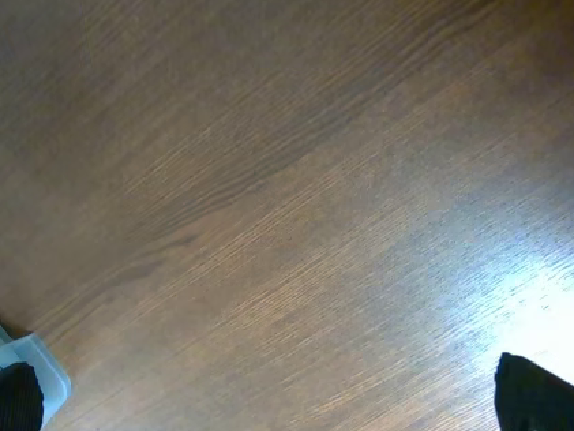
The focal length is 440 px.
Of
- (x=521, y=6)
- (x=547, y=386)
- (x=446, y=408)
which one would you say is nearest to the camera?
(x=547, y=386)

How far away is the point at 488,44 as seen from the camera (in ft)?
1.13

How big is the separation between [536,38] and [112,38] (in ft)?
1.08

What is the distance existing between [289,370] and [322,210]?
0.14m

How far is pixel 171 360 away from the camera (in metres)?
0.39

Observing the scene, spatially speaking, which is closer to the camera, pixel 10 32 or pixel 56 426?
pixel 10 32

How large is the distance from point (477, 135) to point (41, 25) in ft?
1.21

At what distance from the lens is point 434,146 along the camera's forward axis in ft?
1.16

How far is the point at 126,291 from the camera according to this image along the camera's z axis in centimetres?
38.2

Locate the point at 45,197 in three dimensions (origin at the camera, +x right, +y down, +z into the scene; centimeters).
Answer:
(-21.5, -1.6, 37.7)

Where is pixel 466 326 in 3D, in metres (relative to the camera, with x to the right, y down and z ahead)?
(0.145, 0.090, 0.368)

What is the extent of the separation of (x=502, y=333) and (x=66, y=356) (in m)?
0.38

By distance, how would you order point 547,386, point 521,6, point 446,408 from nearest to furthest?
point 547,386
point 521,6
point 446,408

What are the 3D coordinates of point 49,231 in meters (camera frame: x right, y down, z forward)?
(-0.213, 0.014, 0.380)

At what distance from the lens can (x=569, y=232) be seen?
35.6cm

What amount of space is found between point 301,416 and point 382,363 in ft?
0.28

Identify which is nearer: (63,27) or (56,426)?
(63,27)

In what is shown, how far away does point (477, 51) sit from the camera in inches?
13.58

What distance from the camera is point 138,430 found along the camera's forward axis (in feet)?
1.30

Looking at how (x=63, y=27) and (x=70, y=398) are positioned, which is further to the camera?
(x=70, y=398)

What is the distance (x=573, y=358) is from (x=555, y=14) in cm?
26.3

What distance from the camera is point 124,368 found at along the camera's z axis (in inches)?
15.37

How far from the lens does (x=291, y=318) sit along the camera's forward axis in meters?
0.38
